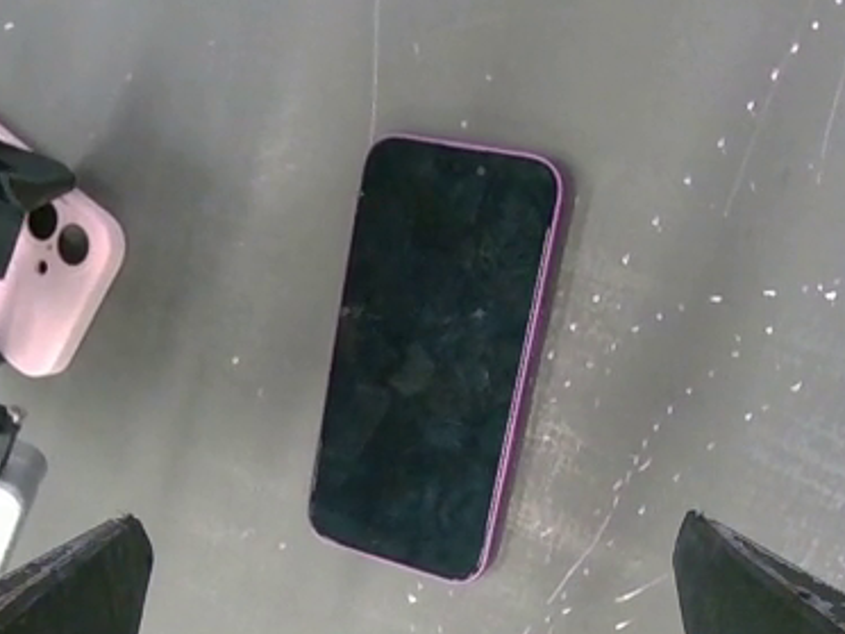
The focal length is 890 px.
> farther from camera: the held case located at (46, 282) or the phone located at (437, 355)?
the held case
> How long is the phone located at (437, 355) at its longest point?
14.5 centimetres
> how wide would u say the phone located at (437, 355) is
7.1 centimetres
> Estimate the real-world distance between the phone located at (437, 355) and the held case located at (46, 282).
16.9 centimetres
